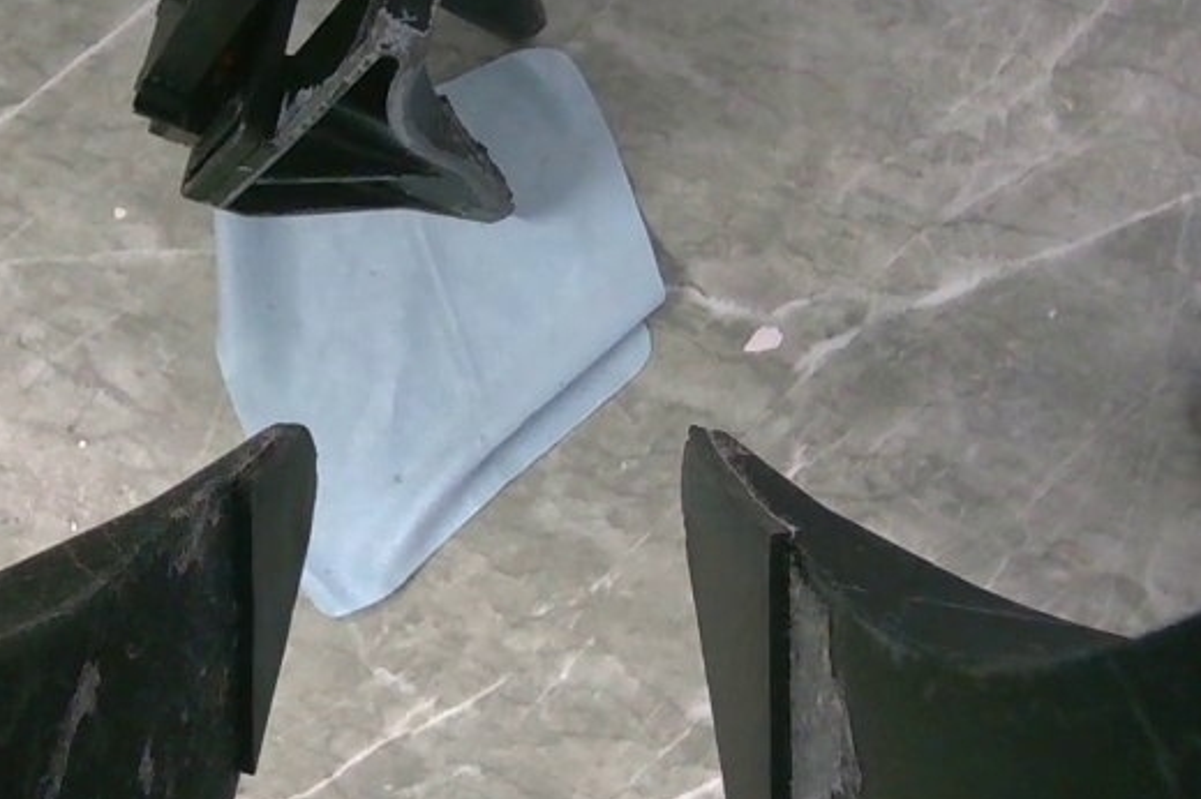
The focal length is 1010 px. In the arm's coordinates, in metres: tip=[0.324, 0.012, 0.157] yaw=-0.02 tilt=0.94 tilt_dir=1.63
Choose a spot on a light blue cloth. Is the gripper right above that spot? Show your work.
Light blue cloth: at (426, 333)
Going straight down, the gripper lands at: (573, 424)
Offset right in the image ≈ -0.045 m
Offset up in the image ≈ 0.026 m
Image right, in the arm's axes = (cos(yaw), sin(yaw)) = (cos(-0.02), sin(-0.02)) = (1.000, -0.020)
Image up, in the arm's axes = (-sin(yaw), cos(yaw)) = (0.020, 1.000)
Move = offset right × image right + offset up × image up = -0.045 × (1.000, -0.020) + 0.026 × (0.020, 1.000) = (-0.044, 0.027) m
Goal = tip + move = (0.324, 0.012) + (-0.044, 0.027) = (0.280, 0.039) m
Length of the move = √((-0.044)² + 0.027²) = 0.052 m
Lined up (within 0.02 m)? 0.052 ≥ 0.02, so no
